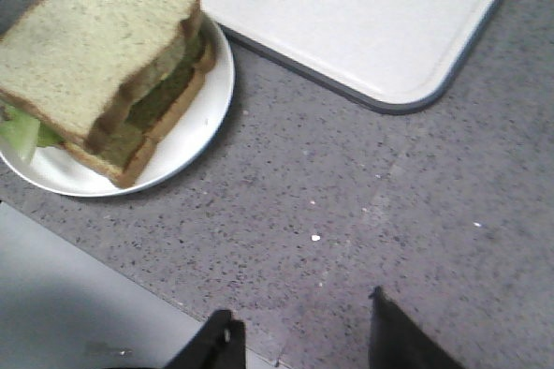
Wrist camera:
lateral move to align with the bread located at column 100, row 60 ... 0.128 m to the left
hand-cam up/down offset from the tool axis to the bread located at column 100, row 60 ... 0.059 m up
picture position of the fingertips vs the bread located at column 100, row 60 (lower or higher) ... lower
